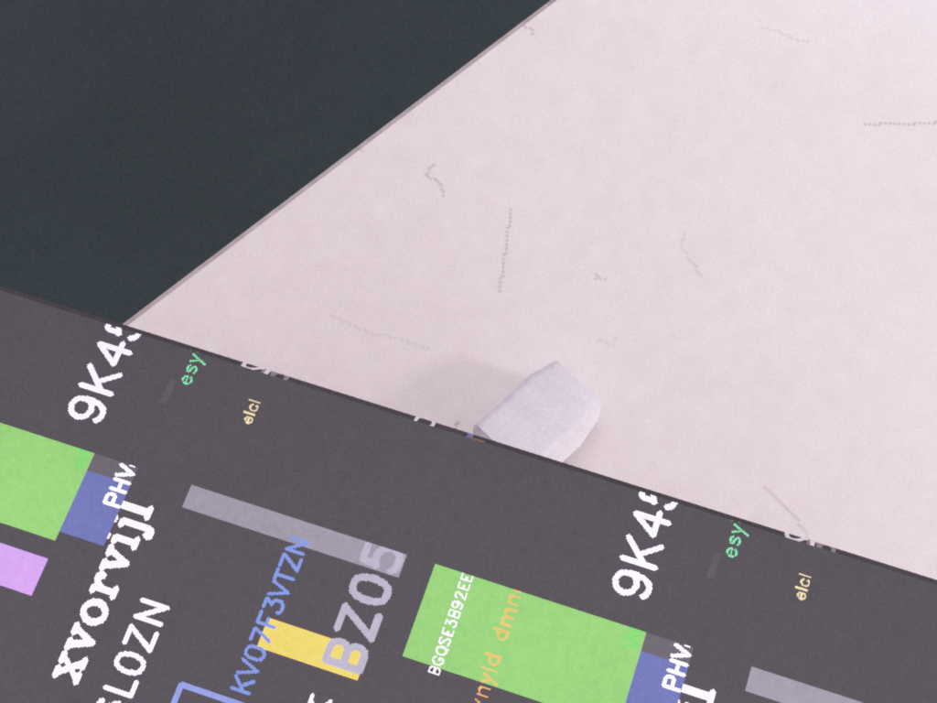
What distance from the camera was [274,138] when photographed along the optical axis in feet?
2.72

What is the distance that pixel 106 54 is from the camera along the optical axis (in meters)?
0.69

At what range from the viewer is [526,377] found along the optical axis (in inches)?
13.78

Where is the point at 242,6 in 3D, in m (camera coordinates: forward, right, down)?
(0.729, -0.094, -0.143)

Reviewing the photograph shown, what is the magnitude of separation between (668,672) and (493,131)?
23.2cm

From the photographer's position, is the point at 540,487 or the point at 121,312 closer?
the point at 540,487

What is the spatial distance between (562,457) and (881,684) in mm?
181

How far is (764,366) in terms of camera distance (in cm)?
36.5

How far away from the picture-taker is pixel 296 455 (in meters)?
0.18

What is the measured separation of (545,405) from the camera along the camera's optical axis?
0.35m

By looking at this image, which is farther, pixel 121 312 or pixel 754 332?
pixel 121 312

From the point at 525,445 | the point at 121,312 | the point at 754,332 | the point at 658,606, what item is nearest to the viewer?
the point at 658,606

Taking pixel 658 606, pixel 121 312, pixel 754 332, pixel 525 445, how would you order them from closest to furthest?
pixel 658 606 < pixel 525 445 < pixel 754 332 < pixel 121 312

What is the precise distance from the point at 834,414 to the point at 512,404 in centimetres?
6.8

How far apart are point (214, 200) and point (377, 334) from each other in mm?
480

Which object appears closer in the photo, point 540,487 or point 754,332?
point 540,487

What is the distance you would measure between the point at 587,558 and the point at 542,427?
6.63 inches

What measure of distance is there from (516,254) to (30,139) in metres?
0.37

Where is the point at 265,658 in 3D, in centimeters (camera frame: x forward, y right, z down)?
(17.1, -2.0, 3.0)

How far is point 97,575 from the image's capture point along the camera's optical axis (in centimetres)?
17.5

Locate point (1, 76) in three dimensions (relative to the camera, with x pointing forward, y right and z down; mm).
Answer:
(648, -173, -102)

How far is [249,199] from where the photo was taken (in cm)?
85.6

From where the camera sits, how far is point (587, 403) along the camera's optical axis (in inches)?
13.67
